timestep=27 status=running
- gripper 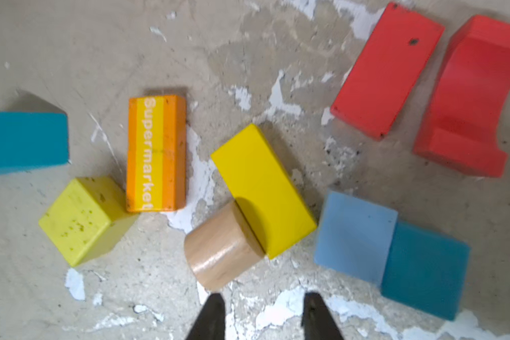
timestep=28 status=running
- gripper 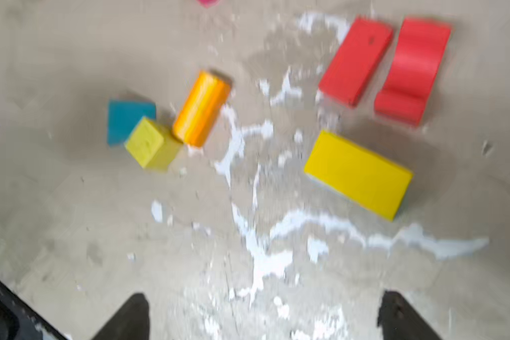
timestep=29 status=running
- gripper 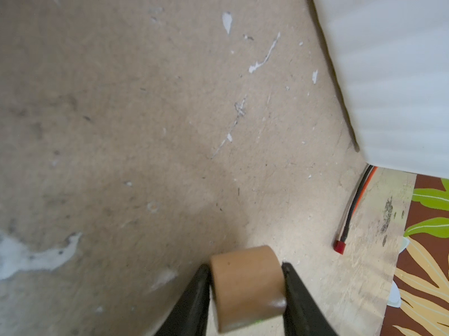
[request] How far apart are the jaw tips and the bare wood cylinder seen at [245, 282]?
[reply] approx. 0.018 meters
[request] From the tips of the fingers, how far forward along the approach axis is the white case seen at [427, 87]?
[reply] approx. 0.047 meters
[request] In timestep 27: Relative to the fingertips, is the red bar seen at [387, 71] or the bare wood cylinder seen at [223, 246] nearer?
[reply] the bare wood cylinder
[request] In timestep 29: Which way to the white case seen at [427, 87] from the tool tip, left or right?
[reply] right
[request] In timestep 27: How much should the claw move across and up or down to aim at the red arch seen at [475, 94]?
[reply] right: 0.102 meters, up: 0.025 meters
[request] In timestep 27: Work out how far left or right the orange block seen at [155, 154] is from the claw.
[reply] left: 0.055 meters
